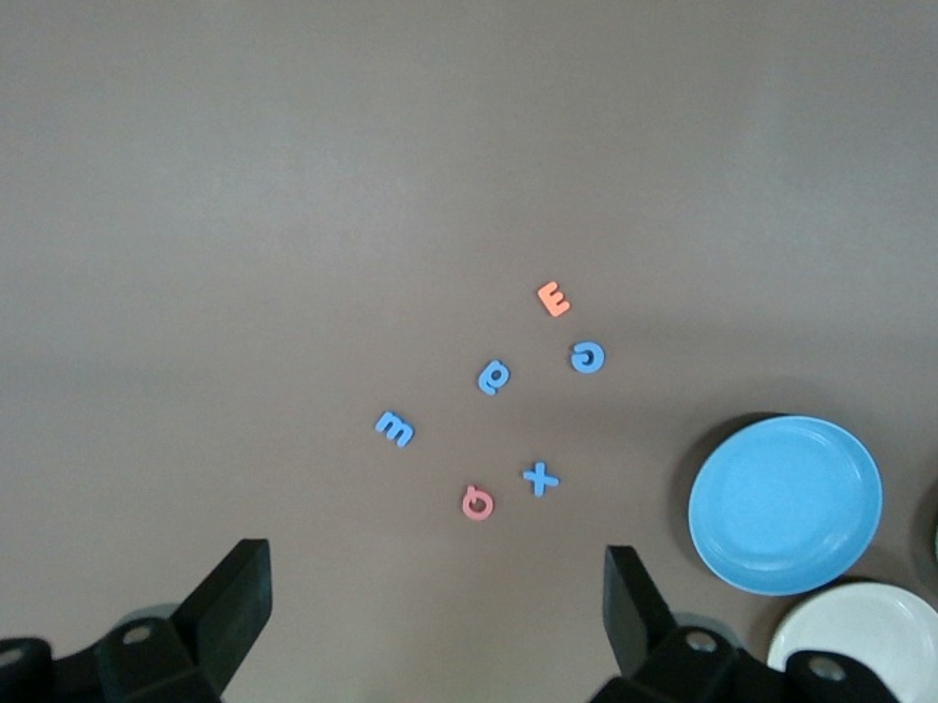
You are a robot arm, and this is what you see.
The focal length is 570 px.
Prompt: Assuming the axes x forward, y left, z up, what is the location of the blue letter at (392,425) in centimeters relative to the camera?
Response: [59.8, 8.6, -7.1]

